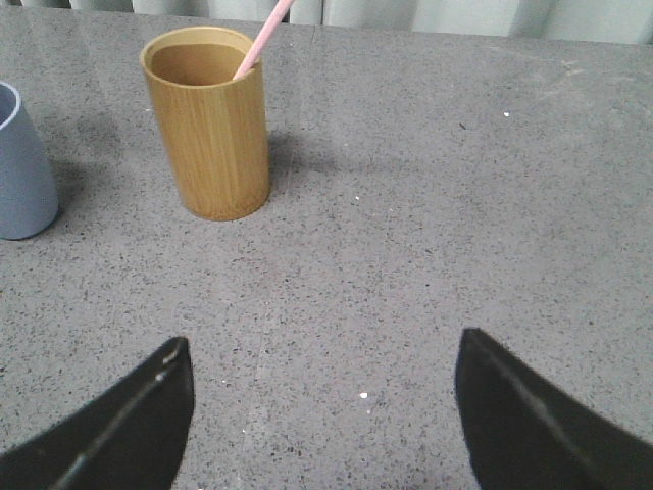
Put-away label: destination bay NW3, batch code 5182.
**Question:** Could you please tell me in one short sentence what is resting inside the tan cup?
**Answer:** A pale pink stick is resting inside the tan cup.

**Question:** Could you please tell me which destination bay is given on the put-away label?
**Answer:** The destination bay on the label is NW3.

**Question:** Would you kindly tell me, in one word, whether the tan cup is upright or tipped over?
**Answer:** Upright

**Question:** The tan wooden cup at (209, 127) or the spot at pixel (167, 347), farther from camera?
**Answer:** the tan wooden cup at (209, 127)

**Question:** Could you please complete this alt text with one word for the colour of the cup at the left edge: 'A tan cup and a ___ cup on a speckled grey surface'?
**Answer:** Blue

**Question:** I want the one farther from the camera, the spot at pixel (572, 91) or the blue cup at (20, 168).
**Answer:** the spot at pixel (572, 91)

**Question:** How far into the scene is the pale pink chopstick at (263, 35), counting from the camera?
**Answer:** roughly 12.3 inches

